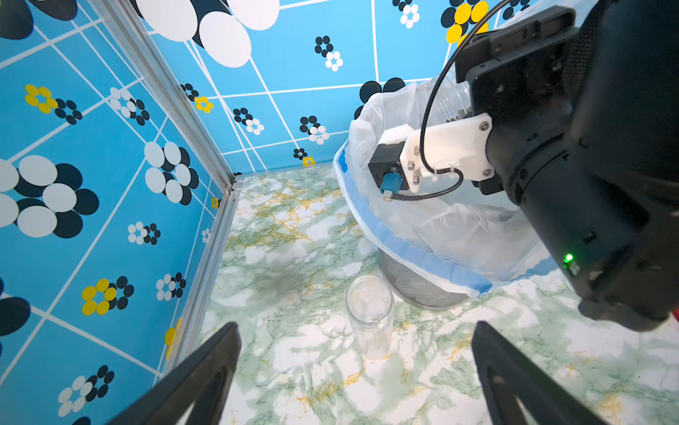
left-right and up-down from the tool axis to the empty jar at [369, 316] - Right 2 centimeters, down 13 centimeters
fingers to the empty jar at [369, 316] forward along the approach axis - 11 centimeters
